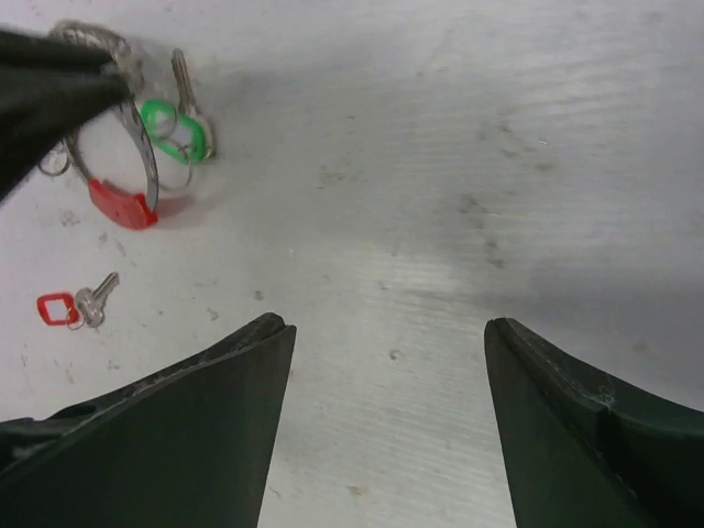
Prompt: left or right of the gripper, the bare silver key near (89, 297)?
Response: left

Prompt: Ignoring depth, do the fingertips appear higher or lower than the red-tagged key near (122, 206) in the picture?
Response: lower

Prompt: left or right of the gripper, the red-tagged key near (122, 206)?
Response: left

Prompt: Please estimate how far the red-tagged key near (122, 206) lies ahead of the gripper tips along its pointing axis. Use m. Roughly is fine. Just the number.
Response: 0.11

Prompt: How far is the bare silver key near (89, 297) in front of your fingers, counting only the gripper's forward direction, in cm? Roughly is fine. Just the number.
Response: 10

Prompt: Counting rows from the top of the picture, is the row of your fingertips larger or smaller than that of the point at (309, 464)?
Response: smaller

